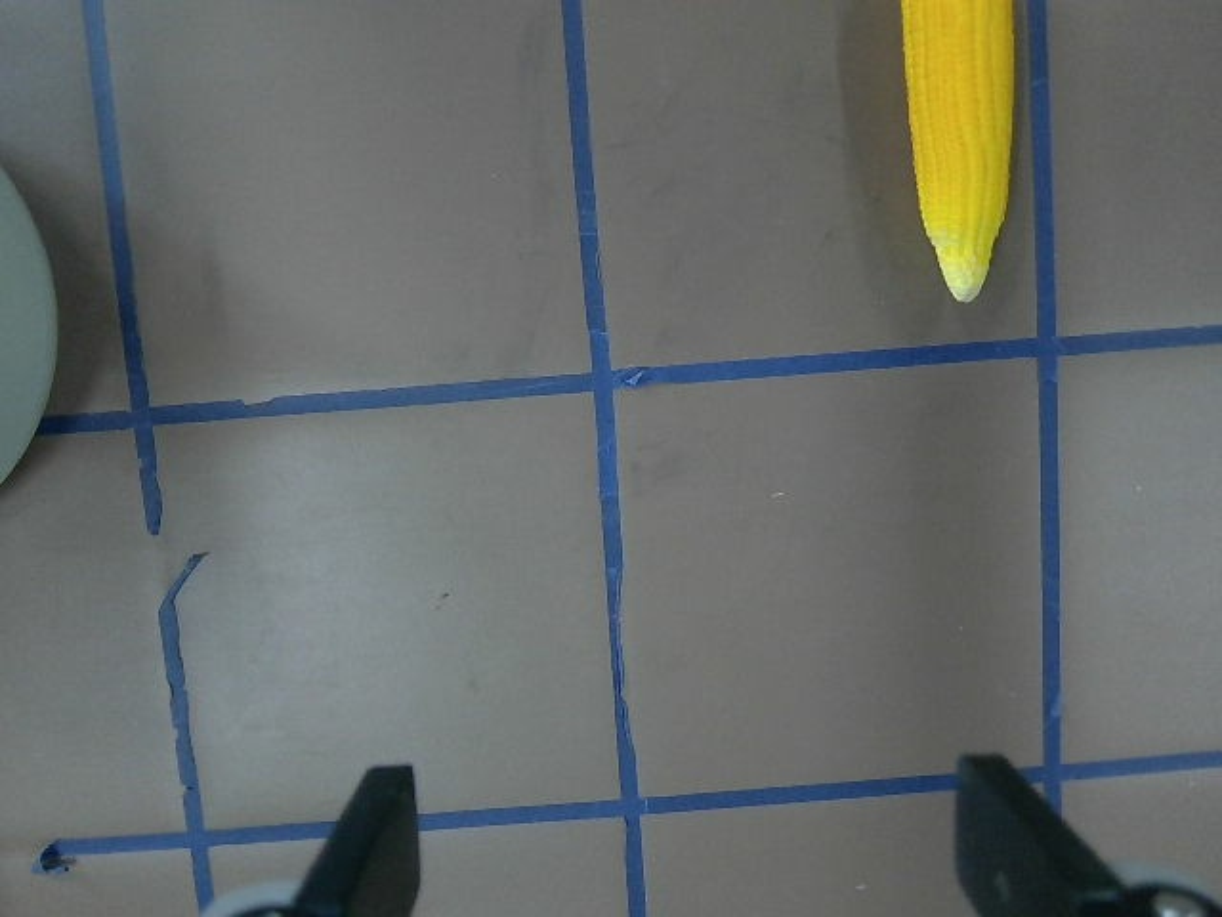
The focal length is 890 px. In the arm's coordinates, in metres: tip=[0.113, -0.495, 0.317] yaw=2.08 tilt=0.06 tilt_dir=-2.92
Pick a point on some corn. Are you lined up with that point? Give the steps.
Corn: at (957, 39)
Where the gripper would land: (633, 539)
Offset right in the image ≈ 0.153 m
Offset up in the image ≈ 0.237 m
Image right, in the arm's axes = (cos(yaw), sin(yaw)) = (cos(2.08), sin(2.08)) = (-0.487, 0.873)
Image up, in the arm's axes = (-sin(yaw), cos(yaw)) = (-0.873, -0.487)
Move = offset right * image right + offset up * image up = 0.153 * (-0.487, 0.873) + 0.237 * (-0.873, -0.487) = (-0.281, 0.018) m
Goal = tip + move = (0.113, -0.495) + (-0.281, 0.018) = (-0.168, -0.477) m
Distance to move = sqrt((-0.281)^2 + 0.018^2) = 0.282 m
Lined up (within 0.02 m)? 0.282 >= 0.02, so no
